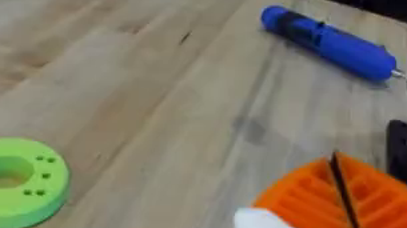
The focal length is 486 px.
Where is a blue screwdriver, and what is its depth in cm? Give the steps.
Position in the image: (329, 37)
Opposite edges: (262, 16), (398, 73)
Span in pixels = √((398 - 262)² + (73 - 16)²) = 147 px
Real span ≈ 20.9 cm
Depth = focal length × real span / span in pixels = 486 × 20.9 / 147 = 69.1 cm
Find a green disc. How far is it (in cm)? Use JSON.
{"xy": [4, 184], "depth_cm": 37.5}
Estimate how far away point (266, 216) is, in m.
0.127
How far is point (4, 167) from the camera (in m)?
0.379
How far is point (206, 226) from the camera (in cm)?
38.7
